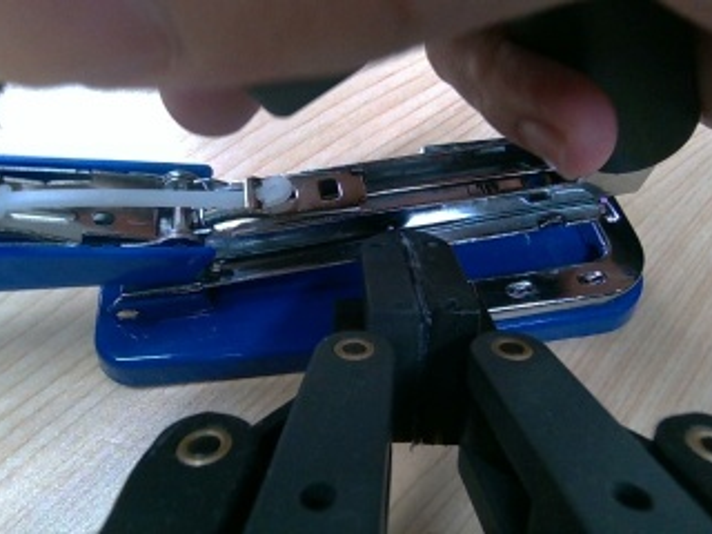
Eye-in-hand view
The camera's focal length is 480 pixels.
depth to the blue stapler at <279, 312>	110 millimeters.
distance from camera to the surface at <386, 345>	64 millimeters.
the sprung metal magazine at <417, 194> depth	105 millimeters.
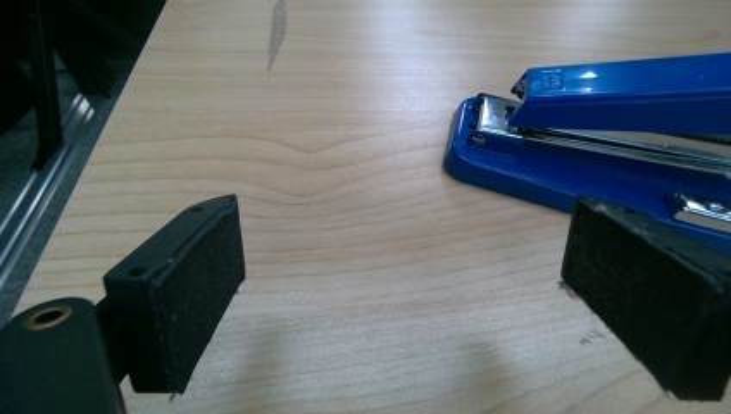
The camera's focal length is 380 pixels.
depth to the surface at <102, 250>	127 millimeters.
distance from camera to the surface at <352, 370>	108 millimeters.
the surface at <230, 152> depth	160 millimeters.
